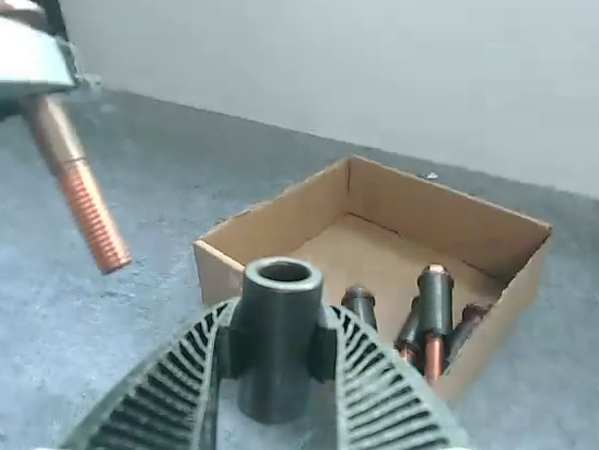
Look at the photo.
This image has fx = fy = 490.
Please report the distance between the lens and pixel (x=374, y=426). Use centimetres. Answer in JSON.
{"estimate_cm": 8.4}

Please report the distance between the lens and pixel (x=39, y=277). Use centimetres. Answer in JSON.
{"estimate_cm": 34.4}

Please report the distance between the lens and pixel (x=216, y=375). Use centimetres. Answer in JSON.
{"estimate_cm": 10.4}

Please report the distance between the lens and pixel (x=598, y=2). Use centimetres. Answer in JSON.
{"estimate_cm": 35.4}

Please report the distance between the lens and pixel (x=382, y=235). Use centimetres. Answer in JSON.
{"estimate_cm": 37.0}

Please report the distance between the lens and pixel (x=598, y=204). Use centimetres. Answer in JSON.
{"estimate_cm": 40.7}

